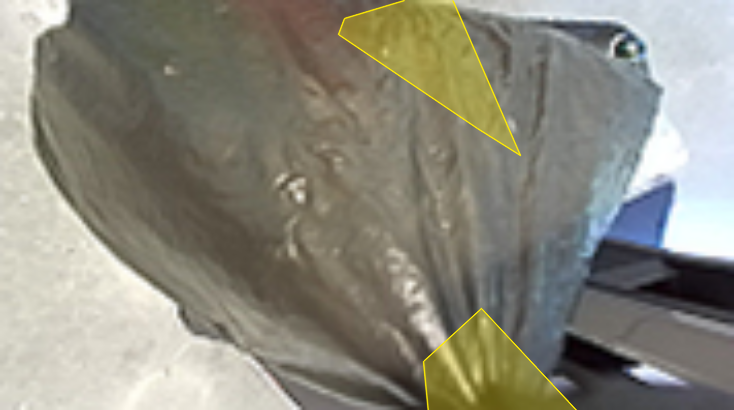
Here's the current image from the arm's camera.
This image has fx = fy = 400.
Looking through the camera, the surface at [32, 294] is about 0.625 meters away.
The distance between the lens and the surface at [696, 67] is 1.051 meters.
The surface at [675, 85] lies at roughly 1.031 meters from the camera.
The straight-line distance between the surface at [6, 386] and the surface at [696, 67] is 1.640 meters.
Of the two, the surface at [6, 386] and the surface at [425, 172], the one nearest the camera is the surface at [425, 172].
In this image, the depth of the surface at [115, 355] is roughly 0.668 meters.
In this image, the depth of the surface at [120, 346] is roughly 0.669 meters.
